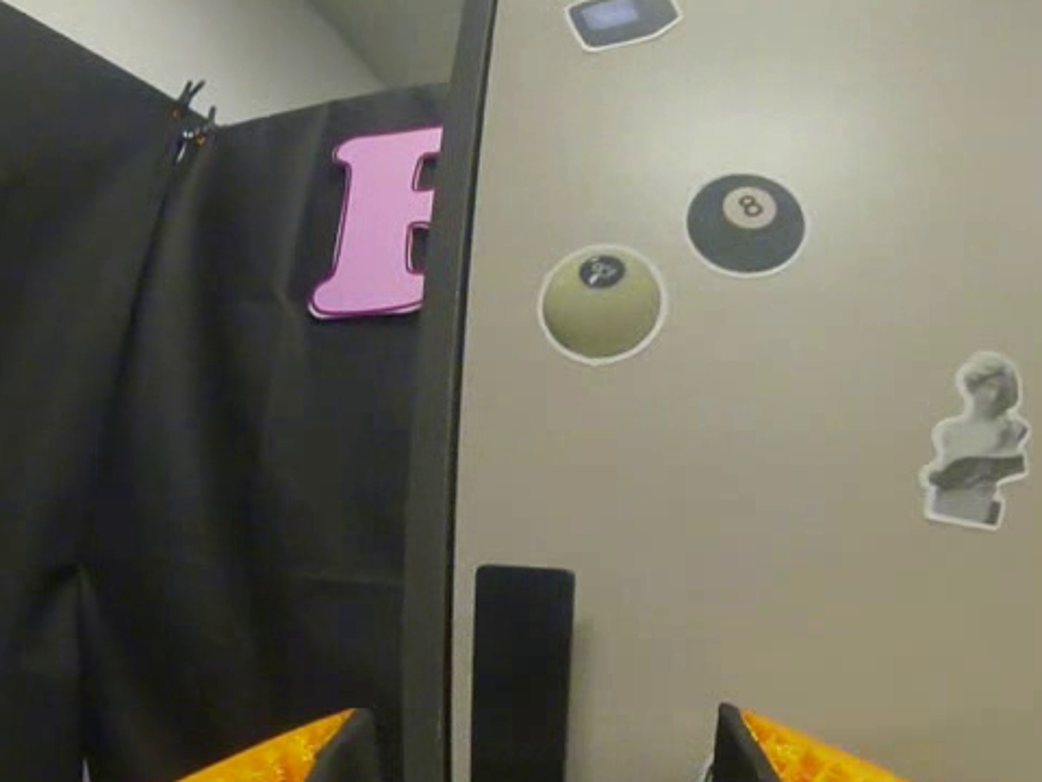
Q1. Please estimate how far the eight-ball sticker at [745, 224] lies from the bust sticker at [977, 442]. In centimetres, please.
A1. 12.1

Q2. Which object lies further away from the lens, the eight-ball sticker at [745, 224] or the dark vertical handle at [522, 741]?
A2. eight-ball sticker

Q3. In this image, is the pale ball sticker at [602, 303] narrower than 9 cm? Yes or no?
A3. Yes

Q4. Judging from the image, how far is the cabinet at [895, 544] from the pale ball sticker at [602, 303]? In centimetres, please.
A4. 14.1

